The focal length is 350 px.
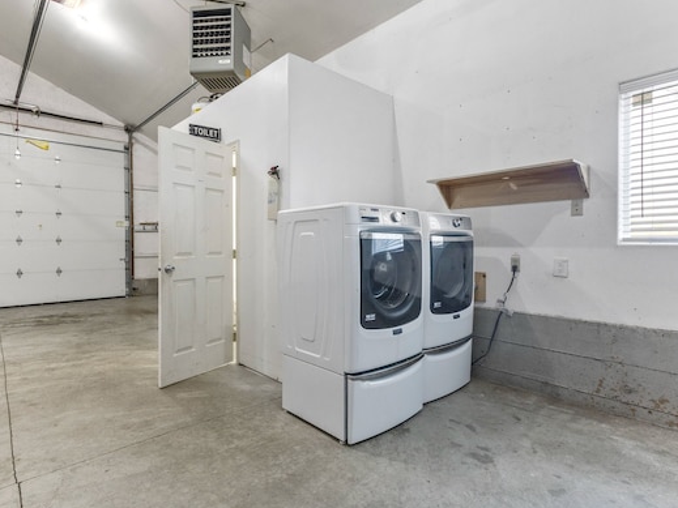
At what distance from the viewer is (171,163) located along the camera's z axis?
2.82 meters

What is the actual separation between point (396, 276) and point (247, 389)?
60.0 inches

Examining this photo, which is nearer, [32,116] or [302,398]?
[302,398]

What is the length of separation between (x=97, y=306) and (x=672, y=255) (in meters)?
7.52

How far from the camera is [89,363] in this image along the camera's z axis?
328 centimetres

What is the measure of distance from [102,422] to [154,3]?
4.13 metres

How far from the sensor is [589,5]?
2.39 meters

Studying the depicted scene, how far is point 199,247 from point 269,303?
799 millimetres

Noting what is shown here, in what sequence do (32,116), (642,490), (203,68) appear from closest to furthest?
1. (642,490)
2. (203,68)
3. (32,116)

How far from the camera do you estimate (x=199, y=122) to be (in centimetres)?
381

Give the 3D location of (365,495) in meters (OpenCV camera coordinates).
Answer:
(0.11, 1.07, 1.59)

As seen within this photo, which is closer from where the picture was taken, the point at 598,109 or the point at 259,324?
the point at 598,109

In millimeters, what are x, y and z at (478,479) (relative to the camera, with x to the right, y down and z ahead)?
(664, 1075, 1701)

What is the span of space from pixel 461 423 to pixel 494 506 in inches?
27.9

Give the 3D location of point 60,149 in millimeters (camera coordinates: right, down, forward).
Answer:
(-5065, -1902, 6272)

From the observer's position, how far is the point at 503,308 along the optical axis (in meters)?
2.84

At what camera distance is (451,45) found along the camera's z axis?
3076 mm

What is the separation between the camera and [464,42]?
3.00m

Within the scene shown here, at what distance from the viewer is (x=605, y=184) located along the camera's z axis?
237 cm

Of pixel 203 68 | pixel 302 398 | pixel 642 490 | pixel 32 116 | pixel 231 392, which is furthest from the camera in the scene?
pixel 32 116

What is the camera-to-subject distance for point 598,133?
7.83 ft

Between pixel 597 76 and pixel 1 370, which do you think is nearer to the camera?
pixel 597 76

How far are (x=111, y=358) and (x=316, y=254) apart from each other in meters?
2.68
